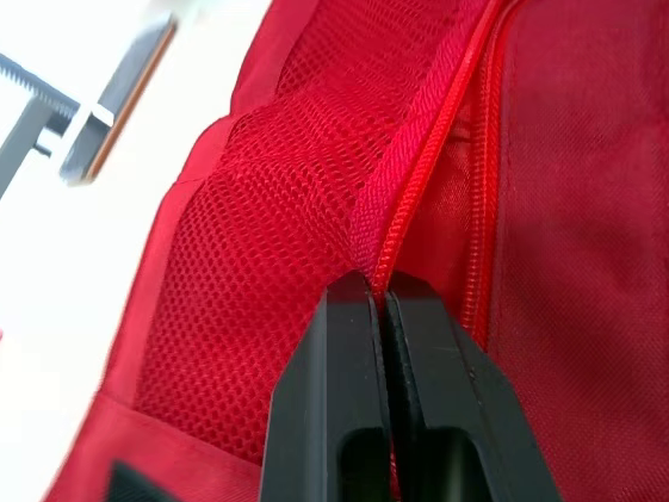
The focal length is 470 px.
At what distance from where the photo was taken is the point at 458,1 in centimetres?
12.8

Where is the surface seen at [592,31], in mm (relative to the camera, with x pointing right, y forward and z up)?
(70, 125, 59)

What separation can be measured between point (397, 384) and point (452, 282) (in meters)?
0.040

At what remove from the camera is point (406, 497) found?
0.209 feet

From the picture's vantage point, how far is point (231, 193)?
142mm

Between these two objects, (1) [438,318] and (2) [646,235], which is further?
(2) [646,235]

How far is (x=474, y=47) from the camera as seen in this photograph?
11.4 centimetres

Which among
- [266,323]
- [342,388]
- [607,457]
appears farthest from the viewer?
[266,323]

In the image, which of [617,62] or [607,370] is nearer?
[607,370]

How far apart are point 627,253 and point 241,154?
0.366 feet

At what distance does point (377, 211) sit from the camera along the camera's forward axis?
3.87 inches

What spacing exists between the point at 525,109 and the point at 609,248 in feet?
0.137

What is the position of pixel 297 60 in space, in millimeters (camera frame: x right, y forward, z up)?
(-13, 165, 68)

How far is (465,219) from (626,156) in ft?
0.141

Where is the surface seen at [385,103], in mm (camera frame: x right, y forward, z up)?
(14, 130, 41)

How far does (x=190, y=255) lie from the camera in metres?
0.144

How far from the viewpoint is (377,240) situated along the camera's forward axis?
0.092 metres

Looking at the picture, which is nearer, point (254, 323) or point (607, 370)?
point (607, 370)

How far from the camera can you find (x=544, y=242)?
106 mm

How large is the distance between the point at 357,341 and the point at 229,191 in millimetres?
88

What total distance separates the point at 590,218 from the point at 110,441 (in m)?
0.144

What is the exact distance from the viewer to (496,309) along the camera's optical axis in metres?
0.105

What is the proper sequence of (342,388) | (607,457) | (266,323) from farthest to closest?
(266,323)
(607,457)
(342,388)
